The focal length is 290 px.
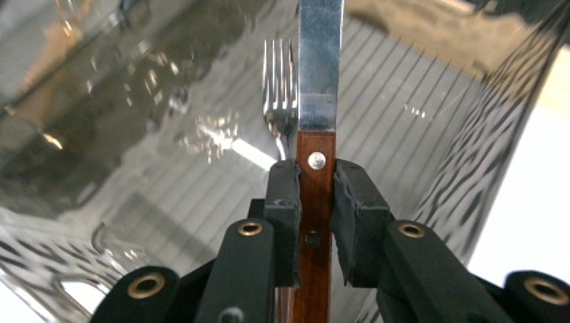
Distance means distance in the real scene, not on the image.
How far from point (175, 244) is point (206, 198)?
0.103ft

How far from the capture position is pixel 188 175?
0.605 feet

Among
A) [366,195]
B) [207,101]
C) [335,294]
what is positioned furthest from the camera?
[207,101]

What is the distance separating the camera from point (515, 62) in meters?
0.172

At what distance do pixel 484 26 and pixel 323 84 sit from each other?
0.580 feet

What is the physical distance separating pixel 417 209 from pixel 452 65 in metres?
0.117

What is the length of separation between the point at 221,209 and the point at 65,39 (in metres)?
0.185

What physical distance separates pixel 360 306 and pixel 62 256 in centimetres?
15.1

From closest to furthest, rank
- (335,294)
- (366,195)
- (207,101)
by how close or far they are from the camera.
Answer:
(366,195), (335,294), (207,101)

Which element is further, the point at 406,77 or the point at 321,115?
the point at 406,77

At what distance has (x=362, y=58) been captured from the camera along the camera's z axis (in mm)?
219

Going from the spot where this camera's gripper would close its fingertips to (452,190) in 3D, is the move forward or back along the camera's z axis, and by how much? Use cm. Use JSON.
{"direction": "forward", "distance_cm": 3.0}

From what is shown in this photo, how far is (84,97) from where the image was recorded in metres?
0.205

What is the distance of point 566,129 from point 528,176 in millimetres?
48

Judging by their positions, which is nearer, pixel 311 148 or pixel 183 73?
pixel 311 148

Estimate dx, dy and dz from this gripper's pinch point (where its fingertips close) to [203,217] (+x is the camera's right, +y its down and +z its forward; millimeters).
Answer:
(-57, 27, 62)

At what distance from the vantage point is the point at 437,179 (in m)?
0.177

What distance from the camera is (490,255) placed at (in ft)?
0.546

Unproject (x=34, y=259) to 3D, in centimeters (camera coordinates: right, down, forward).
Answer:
(-9.7, 3.8, 11.2)

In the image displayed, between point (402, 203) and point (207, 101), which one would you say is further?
point (207, 101)

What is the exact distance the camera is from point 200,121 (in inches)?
7.78

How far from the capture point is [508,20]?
0.610 feet

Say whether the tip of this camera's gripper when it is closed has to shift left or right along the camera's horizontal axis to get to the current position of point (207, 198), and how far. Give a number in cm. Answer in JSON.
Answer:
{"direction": "left", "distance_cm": 5.6}

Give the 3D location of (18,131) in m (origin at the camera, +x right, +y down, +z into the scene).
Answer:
(-0.179, -0.020, 0.195)

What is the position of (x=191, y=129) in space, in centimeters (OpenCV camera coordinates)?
(-6.2, -2.1, 19.6)

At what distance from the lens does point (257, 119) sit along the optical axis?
199 mm

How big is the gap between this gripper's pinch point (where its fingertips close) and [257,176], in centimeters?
7.6
